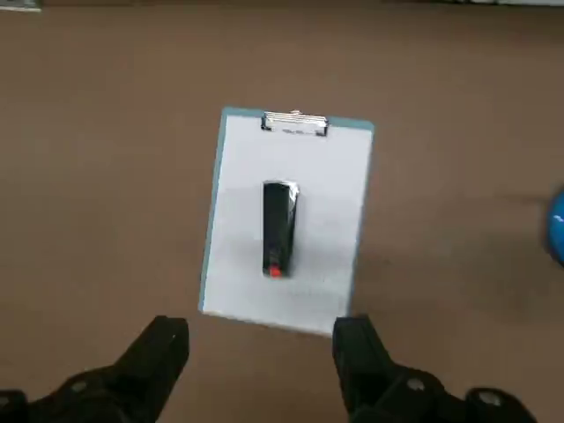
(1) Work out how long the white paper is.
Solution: 308 millimetres
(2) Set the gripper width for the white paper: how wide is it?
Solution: 218 millimetres
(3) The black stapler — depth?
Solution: 422 millimetres
